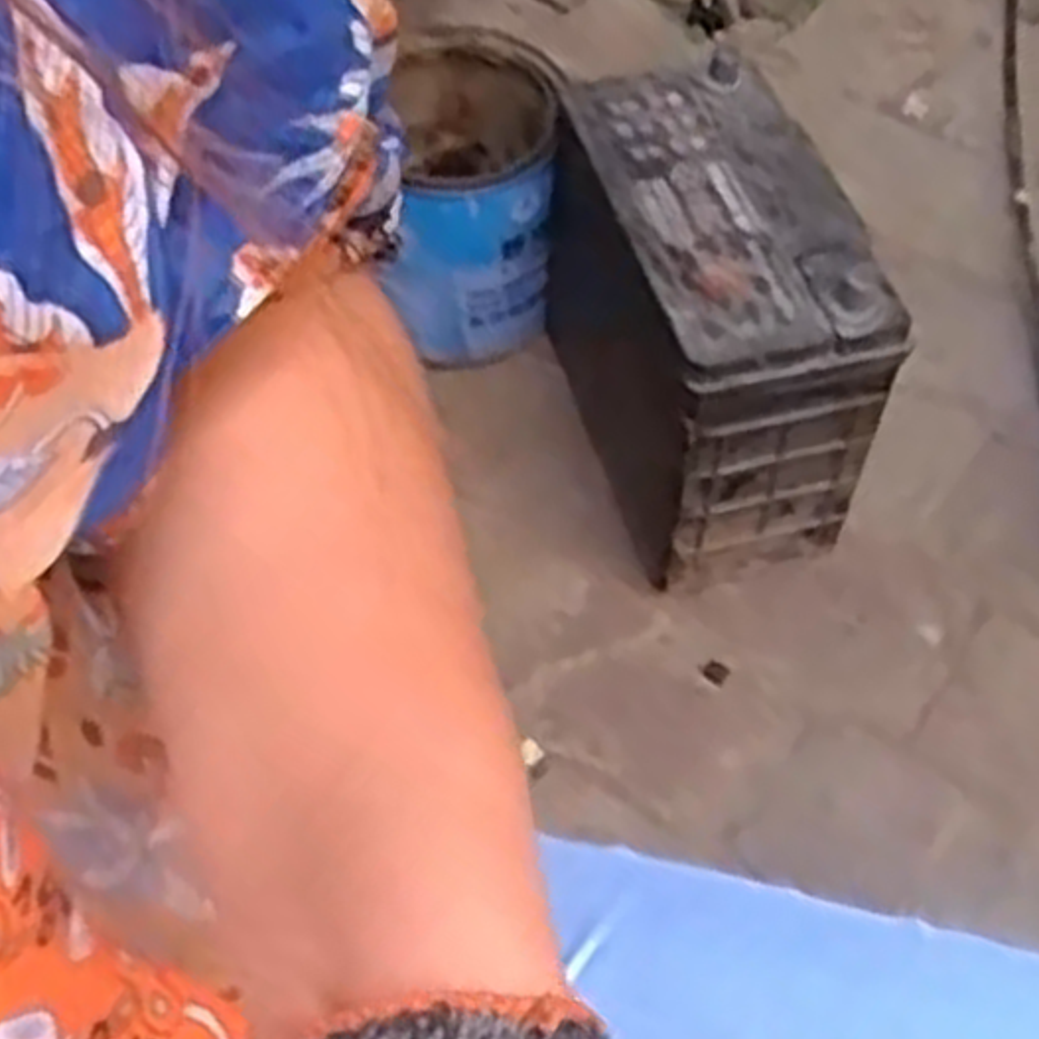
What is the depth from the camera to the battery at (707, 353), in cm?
91.2
